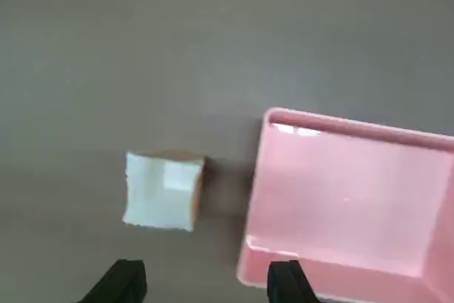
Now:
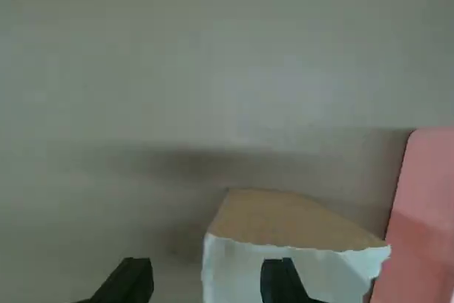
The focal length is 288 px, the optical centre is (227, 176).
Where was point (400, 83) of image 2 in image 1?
[259, 90]
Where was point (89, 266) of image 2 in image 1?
[81, 195]
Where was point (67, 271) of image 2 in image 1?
[68, 198]
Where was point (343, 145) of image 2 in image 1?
[228, 125]
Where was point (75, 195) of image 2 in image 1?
[74, 151]
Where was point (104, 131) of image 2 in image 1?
[92, 114]
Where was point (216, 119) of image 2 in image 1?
[155, 108]
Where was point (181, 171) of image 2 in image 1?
[135, 138]
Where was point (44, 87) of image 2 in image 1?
[59, 87]
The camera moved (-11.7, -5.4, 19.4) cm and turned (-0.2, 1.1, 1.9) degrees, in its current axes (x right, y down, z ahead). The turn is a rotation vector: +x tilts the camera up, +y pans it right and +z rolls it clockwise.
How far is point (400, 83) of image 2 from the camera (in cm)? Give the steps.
In image 1: (259, 90)
Lens distortion: small
Corrected for the turn = (259, 90) rotated by (0.2, -1.1, -1.9) degrees = (251, 88)
Shift in x = 251 - 400 = -149 px
Pixels from centre = 251 - 227 = 24 px
Depth = (focal length * move right - pixels from centre * move ahead) / shift = (288 * (-11.7) - 24 * 19.4) / (-149) = (-3369.6 - 465.6) / (-149) = -3835.2 / (-149) = 25.7 cm
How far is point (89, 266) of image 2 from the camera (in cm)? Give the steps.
In image 1: (81, 195)
Lens distortion: small
Corrected for the turn = (81, 195) rotated by (0.2, -1.1, -1.9) degrees = (75, 199)
Shift in y = 199 - 266 = -67 px
Pixels from centre = 199 - 176 = 23 px
Depth = (focal length * move down - pixels from centre * move ahead) / shift = (288 * (-5.4) - 23 * 19.4) / (-67) = (-1555.2 - 446.2) / (-67) = -2001.4 / (-67) = 29.9 cm
